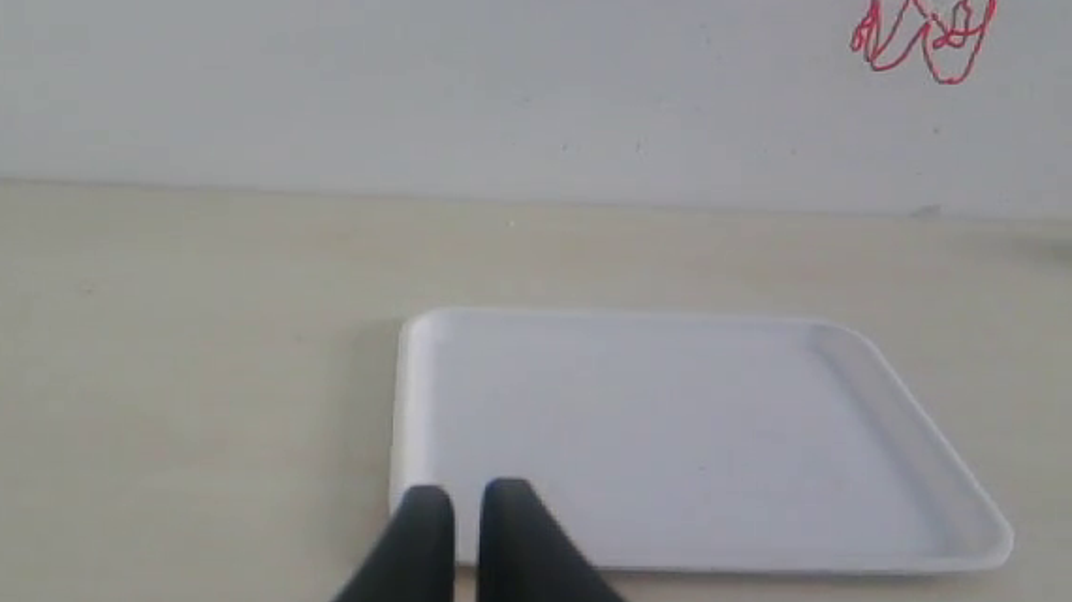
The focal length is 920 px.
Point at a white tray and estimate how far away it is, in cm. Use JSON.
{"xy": [689, 443], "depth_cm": 44.7}
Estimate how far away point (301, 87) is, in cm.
63.1
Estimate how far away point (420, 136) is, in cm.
65.4
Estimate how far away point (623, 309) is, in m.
0.555
